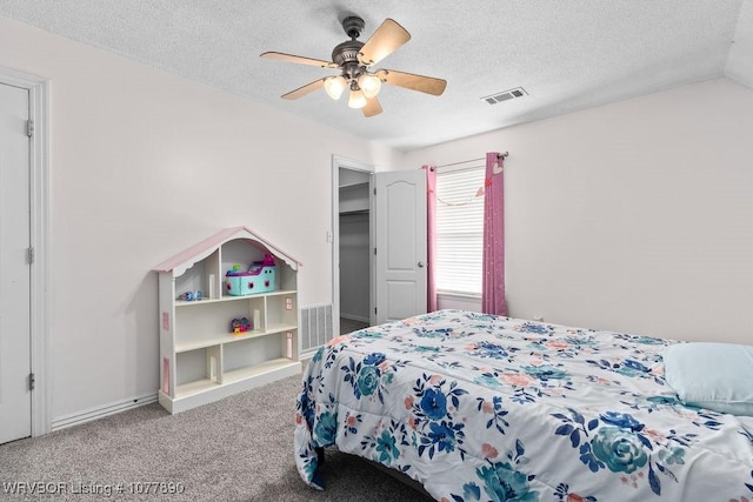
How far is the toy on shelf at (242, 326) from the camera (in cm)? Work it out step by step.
Edges: (230, 325), (252, 325)
Actual span ≈ 20.4 cm
Span in the image = 252 − 230 = 22 px
Focal length ≈ 350 px
Distance = focal length × actual span / span in the image = 350 × 20.4 / 22 = 324.5 cm
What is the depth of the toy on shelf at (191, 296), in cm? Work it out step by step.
Edges: (176, 299), (203, 297)
Actual span ≈ 22.3 cm
Span in the image = √((203 − 176)² + (299 − 297)²) = 27 px
Distance = focal length × actual span / span in the image = 350 × 22.3 / 27 = 289.1 cm
